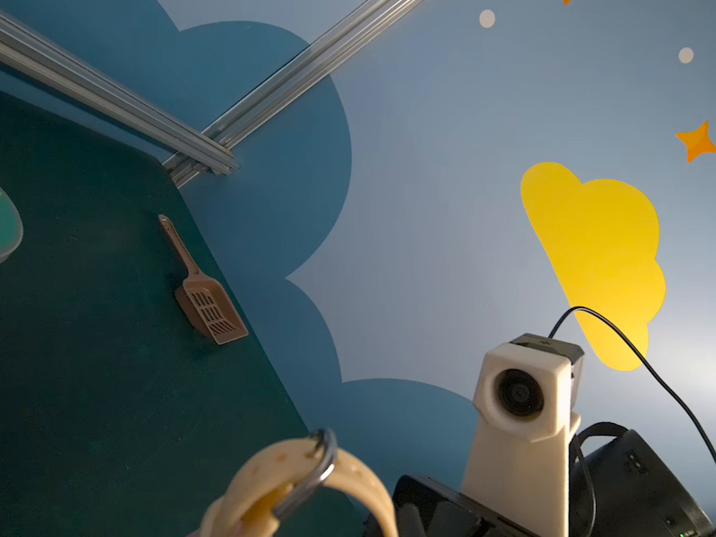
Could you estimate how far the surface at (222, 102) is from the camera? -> approx. 64.3 cm
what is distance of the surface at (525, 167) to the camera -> approx. 57.2 cm
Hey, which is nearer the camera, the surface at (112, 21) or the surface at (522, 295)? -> the surface at (112, 21)
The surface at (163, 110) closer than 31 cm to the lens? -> no
